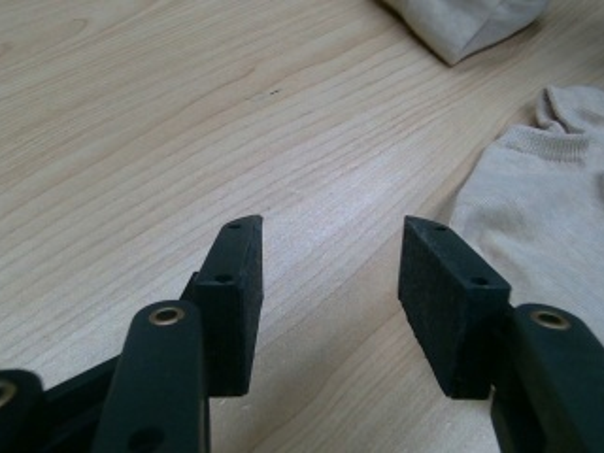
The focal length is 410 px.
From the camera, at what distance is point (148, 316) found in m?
0.068

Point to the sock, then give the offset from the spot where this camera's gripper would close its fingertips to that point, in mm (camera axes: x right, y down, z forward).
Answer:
[589, 206], offset (115, -16, 61)

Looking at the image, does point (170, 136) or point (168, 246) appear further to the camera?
point (170, 136)

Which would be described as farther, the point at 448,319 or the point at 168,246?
the point at 168,246

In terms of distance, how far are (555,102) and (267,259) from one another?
0.156 m

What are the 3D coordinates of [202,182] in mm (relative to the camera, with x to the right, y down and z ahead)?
(-43, -19, 175)

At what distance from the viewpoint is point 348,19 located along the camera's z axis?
0.813 feet

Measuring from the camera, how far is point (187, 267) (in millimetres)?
153

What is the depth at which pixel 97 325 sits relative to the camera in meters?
0.138

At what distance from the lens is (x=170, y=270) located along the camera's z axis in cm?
15.1

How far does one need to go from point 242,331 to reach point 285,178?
0.110 metres

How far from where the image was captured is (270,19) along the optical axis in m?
0.243

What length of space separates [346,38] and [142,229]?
161 mm

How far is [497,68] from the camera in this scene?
0.231m

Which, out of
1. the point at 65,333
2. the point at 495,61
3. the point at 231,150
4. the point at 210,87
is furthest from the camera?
the point at 495,61

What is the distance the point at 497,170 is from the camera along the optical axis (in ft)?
0.599

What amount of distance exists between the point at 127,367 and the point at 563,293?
0.153m

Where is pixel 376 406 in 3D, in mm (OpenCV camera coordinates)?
(24, 58, 132)
